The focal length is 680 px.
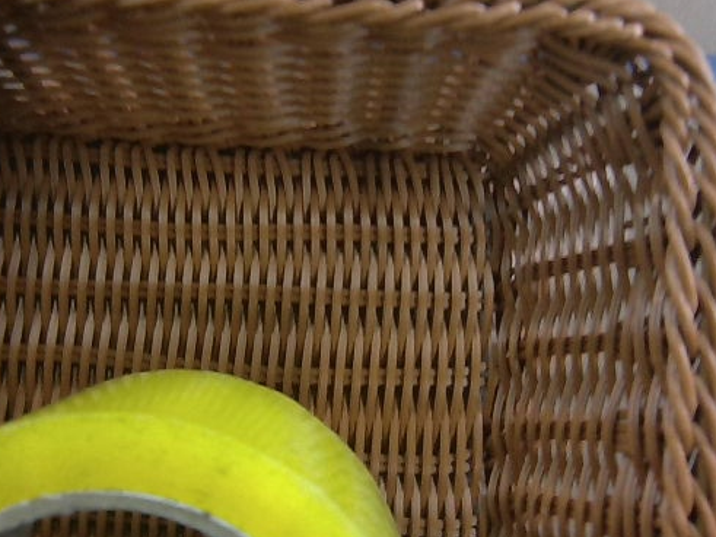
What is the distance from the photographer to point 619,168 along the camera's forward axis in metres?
0.18

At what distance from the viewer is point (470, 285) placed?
0.22m

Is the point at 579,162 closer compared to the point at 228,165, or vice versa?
the point at 579,162

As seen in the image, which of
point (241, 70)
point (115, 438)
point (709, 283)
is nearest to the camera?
point (115, 438)

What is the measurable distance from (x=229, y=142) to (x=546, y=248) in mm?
103

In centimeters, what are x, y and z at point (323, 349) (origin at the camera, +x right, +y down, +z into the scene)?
(-1.1, 2.5, 21.4)

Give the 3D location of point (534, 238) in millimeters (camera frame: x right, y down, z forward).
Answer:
(53, -9, 208)

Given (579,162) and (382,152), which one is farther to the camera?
(382,152)

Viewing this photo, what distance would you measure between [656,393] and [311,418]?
8.5cm

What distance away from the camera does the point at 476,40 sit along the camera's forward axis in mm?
173

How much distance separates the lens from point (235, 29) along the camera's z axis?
6.72 inches

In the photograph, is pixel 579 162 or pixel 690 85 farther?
pixel 579 162

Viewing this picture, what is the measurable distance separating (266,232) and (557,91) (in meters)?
0.10

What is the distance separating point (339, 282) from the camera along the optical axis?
21.6 cm

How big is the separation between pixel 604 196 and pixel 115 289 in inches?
5.79

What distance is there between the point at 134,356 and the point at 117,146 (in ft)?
0.22

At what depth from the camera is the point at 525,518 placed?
199 mm

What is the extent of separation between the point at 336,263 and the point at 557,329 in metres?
0.07

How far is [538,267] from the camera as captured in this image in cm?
20.5

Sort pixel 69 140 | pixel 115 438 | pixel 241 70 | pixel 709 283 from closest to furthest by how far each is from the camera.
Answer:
pixel 115 438
pixel 709 283
pixel 241 70
pixel 69 140

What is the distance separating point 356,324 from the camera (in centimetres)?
21.5

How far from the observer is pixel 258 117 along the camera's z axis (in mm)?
203

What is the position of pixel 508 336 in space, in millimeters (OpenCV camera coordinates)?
(46, 21, 211)
